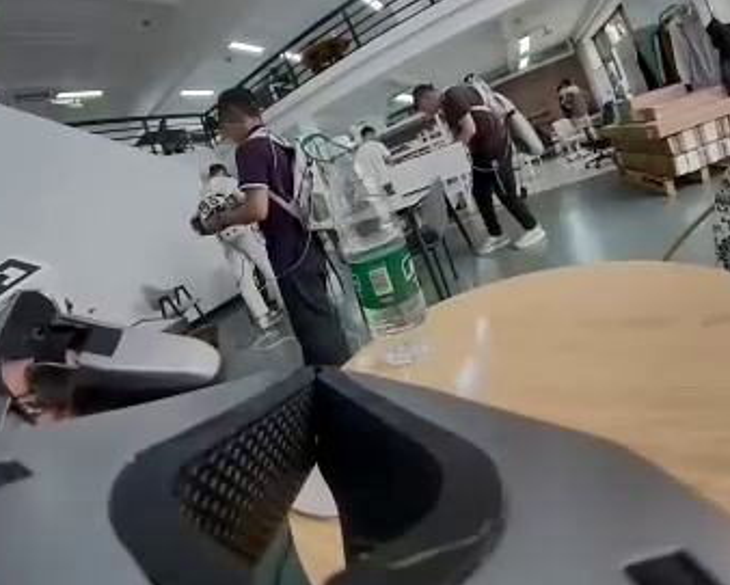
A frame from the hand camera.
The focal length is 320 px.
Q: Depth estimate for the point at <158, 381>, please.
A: 0.15 m
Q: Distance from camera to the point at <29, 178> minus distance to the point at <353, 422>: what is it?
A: 1.79 m
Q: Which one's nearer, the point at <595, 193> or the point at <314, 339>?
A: the point at <314, 339>
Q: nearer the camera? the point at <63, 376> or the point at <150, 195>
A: the point at <63, 376>
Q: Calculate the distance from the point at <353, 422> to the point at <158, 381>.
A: 0.11 m
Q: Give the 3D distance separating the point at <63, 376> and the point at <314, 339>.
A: 1.29 m
